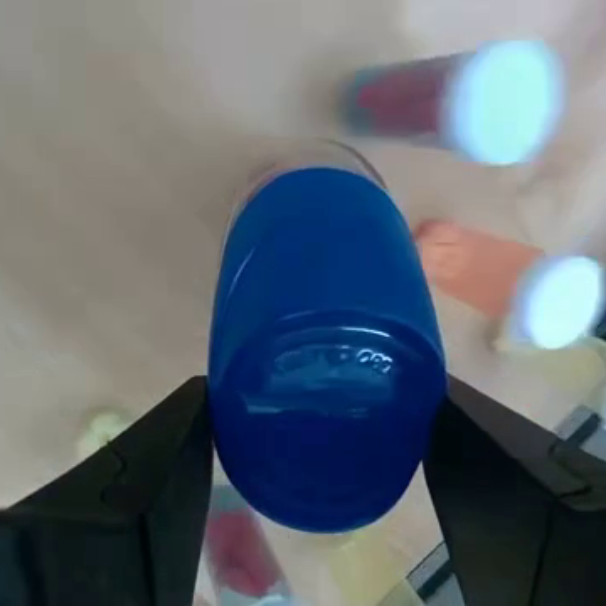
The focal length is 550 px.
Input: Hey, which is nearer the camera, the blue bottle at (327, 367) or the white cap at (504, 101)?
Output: The blue bottle
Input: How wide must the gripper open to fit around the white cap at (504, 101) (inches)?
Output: Approximately 1.1 in
